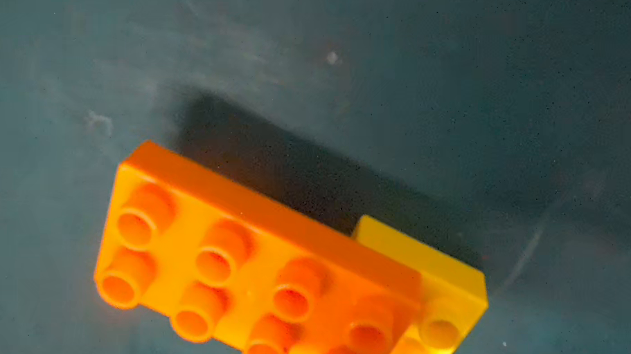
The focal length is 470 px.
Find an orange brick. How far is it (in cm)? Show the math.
Pixel: (256, 280)
Endpoints: (109, 213), (394, 346)
Apparent span = √((394 - 109)² + (346 - 213)²) = 315 px
Physical span ≈ 6.1 cm
Distance = focal length × physical span / apparent span = 470 × 6.1 / 315 = 9.1 cm
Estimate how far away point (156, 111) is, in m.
0.105
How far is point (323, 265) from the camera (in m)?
0.089
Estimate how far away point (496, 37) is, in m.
0.088
